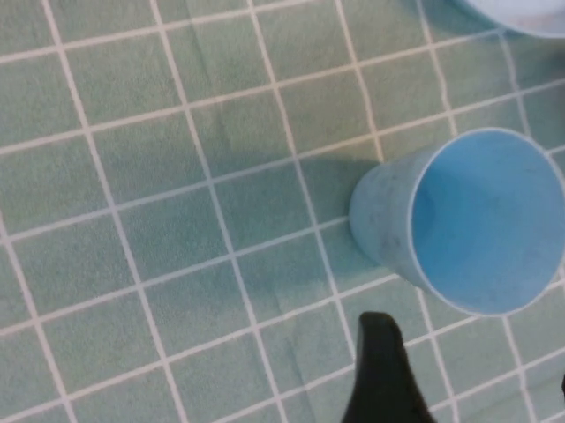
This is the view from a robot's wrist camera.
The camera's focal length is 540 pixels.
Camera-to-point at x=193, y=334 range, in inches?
roughly 13.1 in
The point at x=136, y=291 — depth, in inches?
roughly 12.8 in
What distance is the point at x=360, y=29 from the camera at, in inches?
roughly 14.0 in
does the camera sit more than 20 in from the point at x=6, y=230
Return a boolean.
false
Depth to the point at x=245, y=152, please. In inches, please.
roughly 13.3 in
